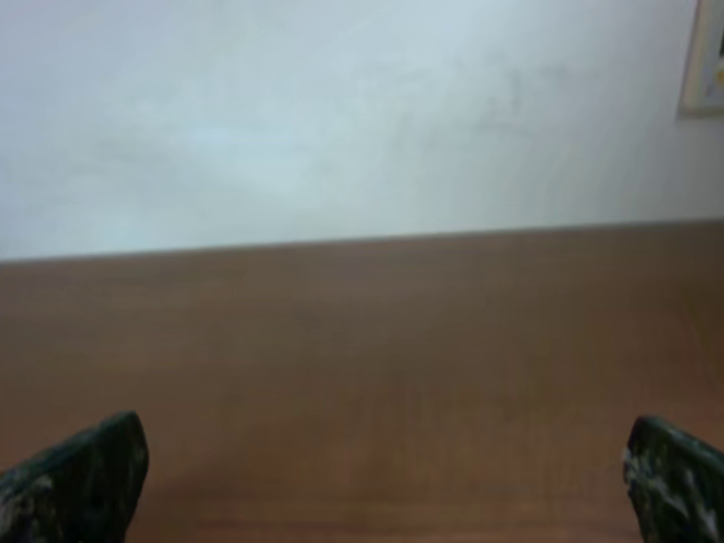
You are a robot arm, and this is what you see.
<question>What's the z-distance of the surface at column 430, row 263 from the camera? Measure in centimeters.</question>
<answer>It's about 57.5 centimeters away.</answer>
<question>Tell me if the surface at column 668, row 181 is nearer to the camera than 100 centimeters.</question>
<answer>yes</answer>
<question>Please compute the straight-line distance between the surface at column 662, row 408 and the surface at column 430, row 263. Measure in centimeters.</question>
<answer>29.2 centimeters or so.</answer>
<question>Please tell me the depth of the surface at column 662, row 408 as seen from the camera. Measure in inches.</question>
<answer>Close to 13.3 inches.</answer>
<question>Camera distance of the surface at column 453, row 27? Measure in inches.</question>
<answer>I'd say 20.9 inches.</answer>
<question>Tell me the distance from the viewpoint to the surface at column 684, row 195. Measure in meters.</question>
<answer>The depth is 0.602 meters.</answer>
